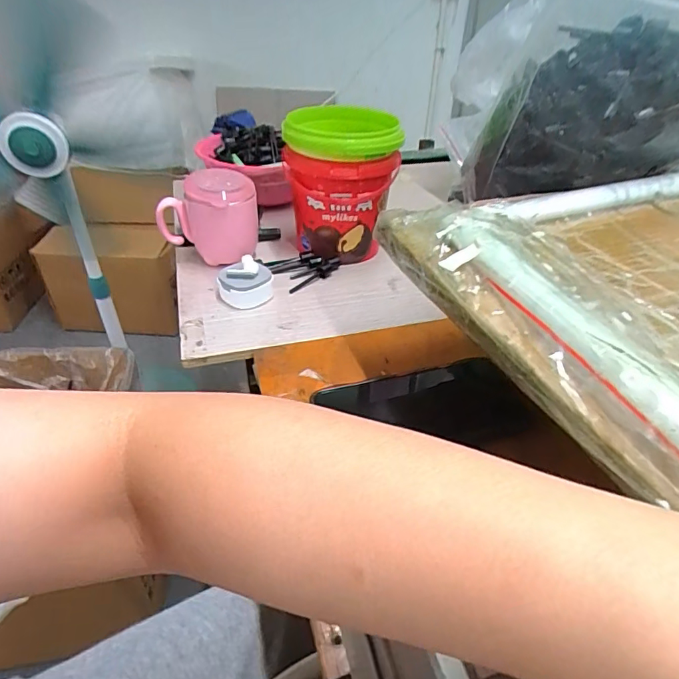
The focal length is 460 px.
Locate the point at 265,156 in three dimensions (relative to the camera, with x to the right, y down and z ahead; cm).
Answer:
(-10.9, -26.9, 68.3)

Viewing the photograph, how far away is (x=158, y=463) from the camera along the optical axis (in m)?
0.147

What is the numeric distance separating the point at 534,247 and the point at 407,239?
86mm

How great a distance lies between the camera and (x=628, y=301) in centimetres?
26.2

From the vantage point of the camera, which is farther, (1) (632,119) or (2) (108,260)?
(2) (108,260)

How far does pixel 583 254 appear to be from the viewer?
30.9 centimetres

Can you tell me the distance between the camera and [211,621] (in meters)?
0.402

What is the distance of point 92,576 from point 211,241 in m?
0.444

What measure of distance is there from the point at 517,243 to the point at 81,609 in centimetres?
62.5

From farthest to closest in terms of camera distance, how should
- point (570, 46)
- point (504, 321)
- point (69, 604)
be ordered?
point (69, 604) → point (570, 46) → point (504, 321)

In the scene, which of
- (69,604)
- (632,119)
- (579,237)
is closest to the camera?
(579,237)

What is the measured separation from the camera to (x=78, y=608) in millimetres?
553

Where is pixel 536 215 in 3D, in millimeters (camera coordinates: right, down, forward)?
(142, -90, 335)

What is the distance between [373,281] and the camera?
1.787ft

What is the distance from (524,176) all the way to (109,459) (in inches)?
16.56

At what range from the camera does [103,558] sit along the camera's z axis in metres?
0.159

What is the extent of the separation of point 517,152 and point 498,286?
22.1 centimetres

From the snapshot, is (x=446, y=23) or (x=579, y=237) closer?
(x=579, y=237)

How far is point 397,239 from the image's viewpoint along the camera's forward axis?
34.1cm

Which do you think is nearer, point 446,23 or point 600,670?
point 600,670

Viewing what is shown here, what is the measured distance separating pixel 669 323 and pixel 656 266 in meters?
0.065

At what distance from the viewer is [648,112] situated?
36.2 centimetres

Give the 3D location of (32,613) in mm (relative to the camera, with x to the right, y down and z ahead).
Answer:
(-354, 317, 537)
